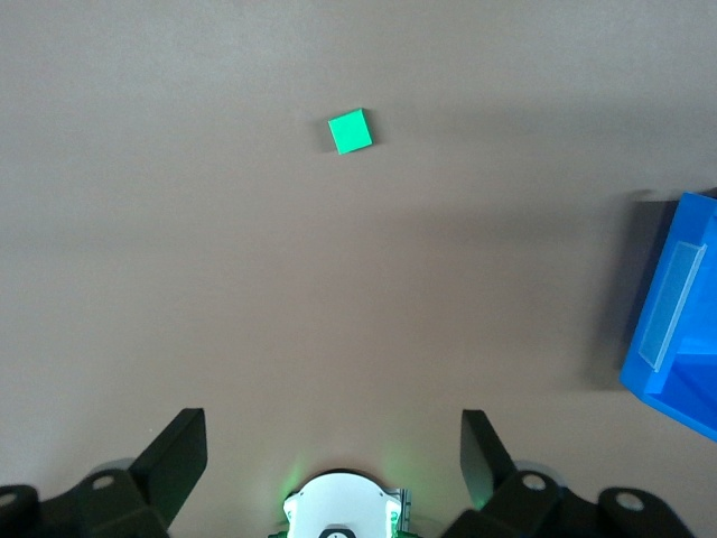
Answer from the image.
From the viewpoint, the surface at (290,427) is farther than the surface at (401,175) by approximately 6.0 in.
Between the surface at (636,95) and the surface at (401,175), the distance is 9.9 in.
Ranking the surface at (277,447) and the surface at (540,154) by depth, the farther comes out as the surface at (277,447).
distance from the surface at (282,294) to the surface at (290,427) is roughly 8.6 in
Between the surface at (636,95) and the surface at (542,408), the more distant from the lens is the surface at (542,408).
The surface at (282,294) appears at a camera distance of 21.4 in.
